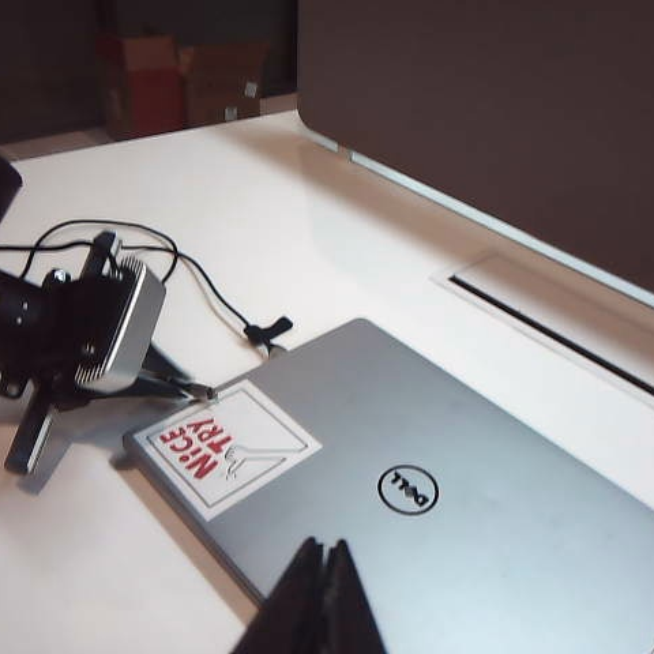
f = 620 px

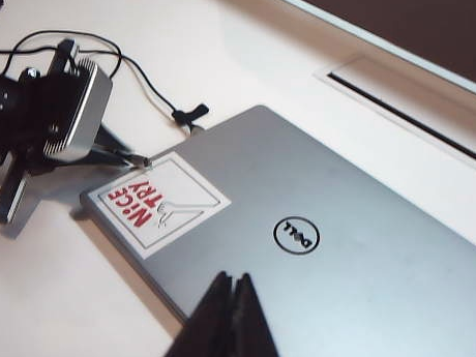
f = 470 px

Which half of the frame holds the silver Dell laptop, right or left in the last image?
right
